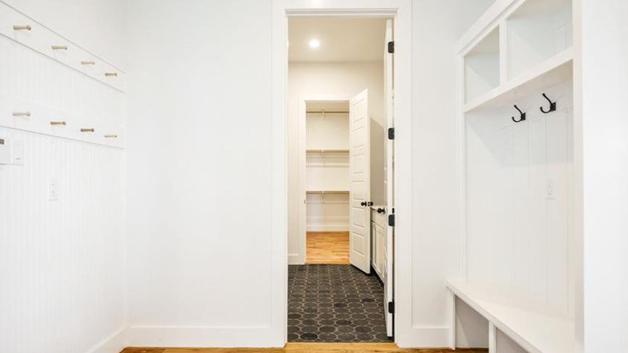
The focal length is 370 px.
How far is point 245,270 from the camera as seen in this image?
102 inches

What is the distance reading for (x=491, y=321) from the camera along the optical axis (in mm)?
1887

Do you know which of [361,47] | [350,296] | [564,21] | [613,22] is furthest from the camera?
[361,47]

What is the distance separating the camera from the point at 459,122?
252 centimetres

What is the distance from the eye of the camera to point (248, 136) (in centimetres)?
260

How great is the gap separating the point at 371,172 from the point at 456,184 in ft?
9.47

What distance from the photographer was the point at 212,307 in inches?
101

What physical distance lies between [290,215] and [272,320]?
277 cm

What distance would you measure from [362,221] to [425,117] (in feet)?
7.94

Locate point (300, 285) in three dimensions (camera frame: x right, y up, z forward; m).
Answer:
(-0.14, -1.22, 4.09)

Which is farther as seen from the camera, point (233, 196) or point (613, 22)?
point (233, 196)

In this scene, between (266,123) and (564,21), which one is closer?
(564,21)

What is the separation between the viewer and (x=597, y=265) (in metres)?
1.40

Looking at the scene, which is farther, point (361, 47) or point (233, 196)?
point (361, 47)

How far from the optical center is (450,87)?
2.56 metres

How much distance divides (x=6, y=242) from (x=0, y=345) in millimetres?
438

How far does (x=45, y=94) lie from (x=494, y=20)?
7.89 ft

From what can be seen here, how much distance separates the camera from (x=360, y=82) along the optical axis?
17.7ft

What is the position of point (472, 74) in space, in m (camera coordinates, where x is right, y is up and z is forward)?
(1.10, 0.71, 2.52)

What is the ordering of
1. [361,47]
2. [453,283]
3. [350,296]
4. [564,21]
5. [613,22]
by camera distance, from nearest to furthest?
1. [613,22]
2. [564,21]
3. [453,283]
4. [350,296]
5. [361,47]

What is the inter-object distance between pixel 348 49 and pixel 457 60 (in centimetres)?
262

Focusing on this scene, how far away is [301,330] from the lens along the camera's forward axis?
281 centimetres

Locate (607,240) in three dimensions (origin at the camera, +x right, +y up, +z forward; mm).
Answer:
(1152, -252, 1401)
